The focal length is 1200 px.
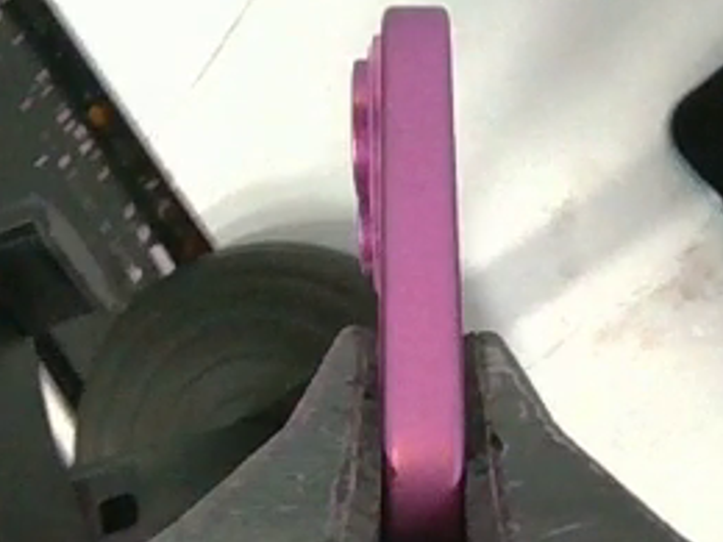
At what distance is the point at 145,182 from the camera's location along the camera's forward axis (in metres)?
0.35

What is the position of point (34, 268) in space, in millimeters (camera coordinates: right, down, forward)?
(-41, -1, 154)

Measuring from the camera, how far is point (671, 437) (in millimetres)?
319

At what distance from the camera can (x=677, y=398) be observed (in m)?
0.32

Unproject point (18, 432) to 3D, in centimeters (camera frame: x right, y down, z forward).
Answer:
(-4.0, 1.9, 14.3)

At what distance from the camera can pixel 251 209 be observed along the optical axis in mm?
345

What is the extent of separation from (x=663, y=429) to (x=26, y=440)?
0.21m

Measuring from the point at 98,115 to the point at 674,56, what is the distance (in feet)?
0.55

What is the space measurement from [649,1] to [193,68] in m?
0.13

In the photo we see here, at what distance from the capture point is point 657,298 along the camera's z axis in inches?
12.64

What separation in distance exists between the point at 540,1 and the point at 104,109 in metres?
0.13

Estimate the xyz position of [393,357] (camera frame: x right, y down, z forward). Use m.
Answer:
(0.003, 0.008, 0.109)

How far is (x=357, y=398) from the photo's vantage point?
0.389 ft

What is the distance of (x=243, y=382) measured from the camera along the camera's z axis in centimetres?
33.8

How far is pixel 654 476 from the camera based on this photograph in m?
0.32

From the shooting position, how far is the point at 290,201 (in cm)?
34.3
